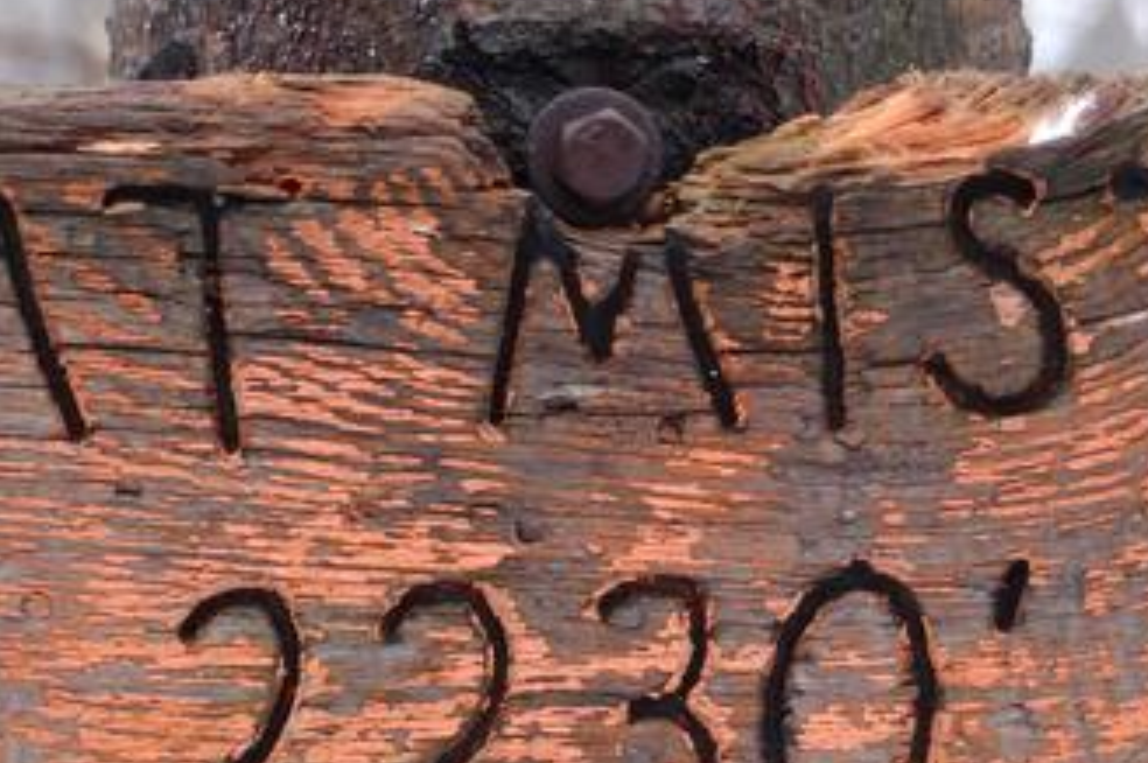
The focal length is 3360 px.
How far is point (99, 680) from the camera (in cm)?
62.8
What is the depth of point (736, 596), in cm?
63.7
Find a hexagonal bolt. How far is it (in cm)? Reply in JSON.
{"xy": [596, 155], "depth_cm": 63.3}
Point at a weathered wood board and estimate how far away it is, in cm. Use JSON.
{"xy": [533, 554], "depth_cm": 63.3}
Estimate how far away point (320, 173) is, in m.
0.622
